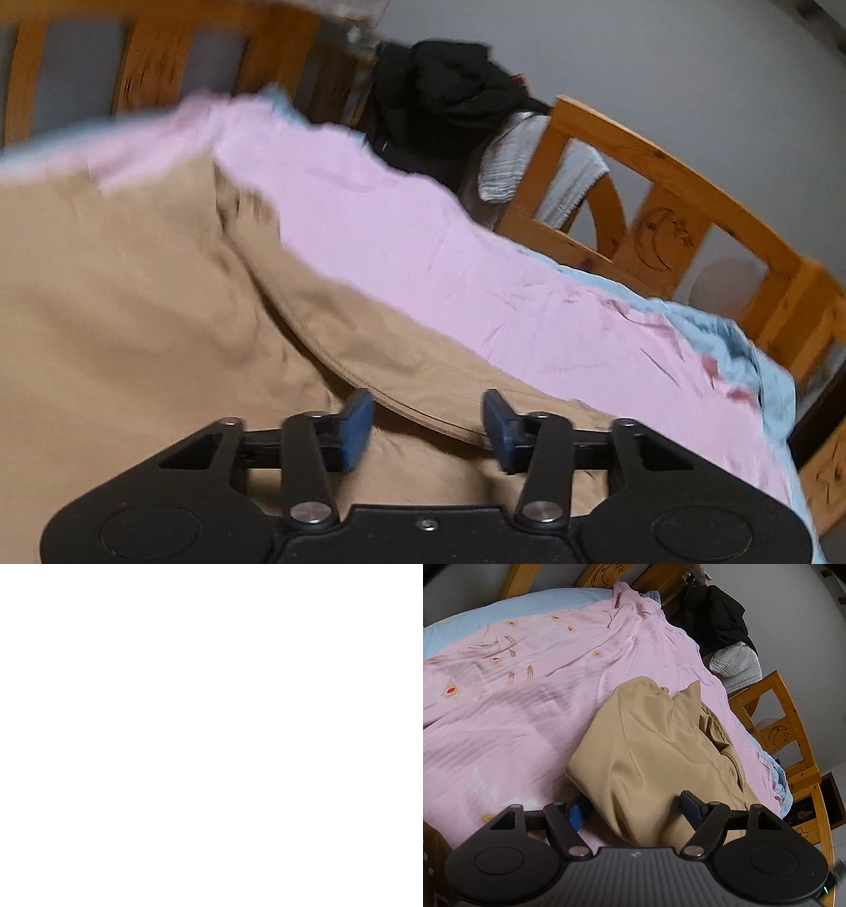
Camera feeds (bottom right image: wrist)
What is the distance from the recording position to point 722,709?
0.52 m

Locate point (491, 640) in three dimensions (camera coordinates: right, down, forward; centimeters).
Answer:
(-14.9, -10.4, 14.0)

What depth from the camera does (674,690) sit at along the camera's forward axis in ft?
1.11

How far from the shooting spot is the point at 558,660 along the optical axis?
19.3cm

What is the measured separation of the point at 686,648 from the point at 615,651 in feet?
1.06

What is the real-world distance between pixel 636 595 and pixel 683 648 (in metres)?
0.20

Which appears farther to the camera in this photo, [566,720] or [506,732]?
[566,720]

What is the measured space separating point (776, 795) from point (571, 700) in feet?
2.86

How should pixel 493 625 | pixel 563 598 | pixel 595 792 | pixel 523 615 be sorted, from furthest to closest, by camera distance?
pixel 563 598 > pixel 523 615 > pixel 493 625 > pixel 595 792

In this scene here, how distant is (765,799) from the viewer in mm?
553

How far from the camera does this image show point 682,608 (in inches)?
30.95

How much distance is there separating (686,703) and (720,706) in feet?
0.97

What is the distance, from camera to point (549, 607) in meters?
0.23

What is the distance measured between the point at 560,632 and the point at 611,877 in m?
0.27

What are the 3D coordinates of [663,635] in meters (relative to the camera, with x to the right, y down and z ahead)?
(0.065, -0.254, 0.415)

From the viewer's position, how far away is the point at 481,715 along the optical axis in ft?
0.37

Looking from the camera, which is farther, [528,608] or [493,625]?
[528,608]

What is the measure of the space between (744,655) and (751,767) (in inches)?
27.44

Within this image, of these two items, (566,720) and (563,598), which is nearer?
(566,720)

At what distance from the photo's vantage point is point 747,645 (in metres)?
0.85

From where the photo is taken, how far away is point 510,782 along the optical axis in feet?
0.37

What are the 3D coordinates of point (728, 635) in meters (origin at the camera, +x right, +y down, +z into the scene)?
(0.445, -0.515, 0.768)

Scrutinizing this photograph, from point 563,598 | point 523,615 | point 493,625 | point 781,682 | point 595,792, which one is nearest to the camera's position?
point 595,792
